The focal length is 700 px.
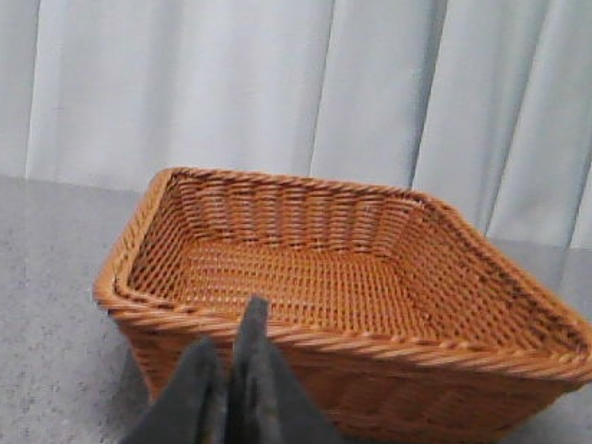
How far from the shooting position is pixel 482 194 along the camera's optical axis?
0.812 metres

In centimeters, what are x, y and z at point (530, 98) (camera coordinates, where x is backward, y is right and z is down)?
(-78.1, 24.9, -13.1)

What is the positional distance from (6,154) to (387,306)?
19.37 inches

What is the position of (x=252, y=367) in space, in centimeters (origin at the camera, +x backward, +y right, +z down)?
(-11.0, -0.7, 2.3)

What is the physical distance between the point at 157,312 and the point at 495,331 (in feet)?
0.704

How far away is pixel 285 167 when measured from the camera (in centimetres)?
79.3

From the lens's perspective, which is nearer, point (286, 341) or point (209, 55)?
point (286, 341)

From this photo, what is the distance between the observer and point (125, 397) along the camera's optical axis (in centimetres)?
35.2

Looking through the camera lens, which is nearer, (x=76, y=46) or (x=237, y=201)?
(x=237, y=201)

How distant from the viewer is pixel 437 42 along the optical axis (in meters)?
0.768

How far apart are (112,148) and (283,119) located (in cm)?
19.4

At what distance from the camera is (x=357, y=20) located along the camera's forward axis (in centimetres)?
74.7

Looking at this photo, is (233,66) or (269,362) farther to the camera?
(233,66)

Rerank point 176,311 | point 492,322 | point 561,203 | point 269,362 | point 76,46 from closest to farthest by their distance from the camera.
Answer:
point 269,362 < point 176,311 < point 492,322 < point 76,46 < point 561,203

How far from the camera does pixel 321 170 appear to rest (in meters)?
0.791

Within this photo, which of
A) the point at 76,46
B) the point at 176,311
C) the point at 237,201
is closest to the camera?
the point at 176,311

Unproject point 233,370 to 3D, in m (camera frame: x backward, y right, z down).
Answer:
(-0.119, -0.011, 0.025)

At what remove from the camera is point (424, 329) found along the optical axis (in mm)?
471

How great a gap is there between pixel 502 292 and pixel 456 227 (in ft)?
0.346

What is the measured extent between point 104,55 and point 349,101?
0.270 m

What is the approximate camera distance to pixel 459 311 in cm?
46.1

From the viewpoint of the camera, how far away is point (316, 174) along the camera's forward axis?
0.793 metres
